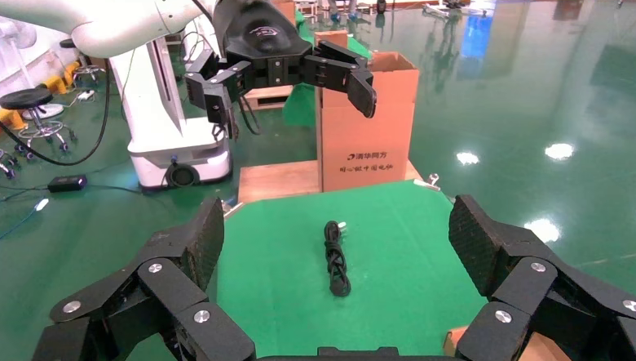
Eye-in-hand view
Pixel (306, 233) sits 84 centimeters from the camera.
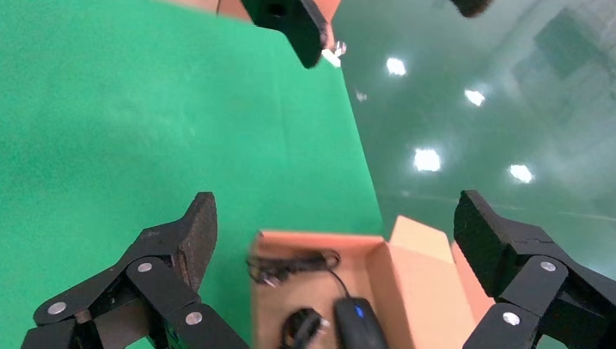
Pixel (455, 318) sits 52 centimeters from the camera.
